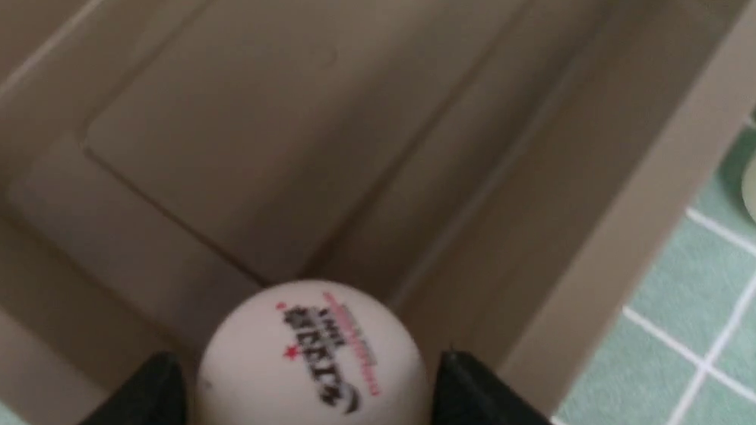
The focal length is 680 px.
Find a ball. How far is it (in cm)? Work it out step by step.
Pixel: (312, 385)
Endpoints: (197, 387), (428, 387)
Size in the image = 428 - 197 = 231 px
True size: about 3.7 cm
Depth = focal length * true size / size in the image = 680 * 3.7 / 231 = 10.9 cm
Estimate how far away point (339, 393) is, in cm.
9.9
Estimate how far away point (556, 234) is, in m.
0.163
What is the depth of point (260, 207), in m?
0.239
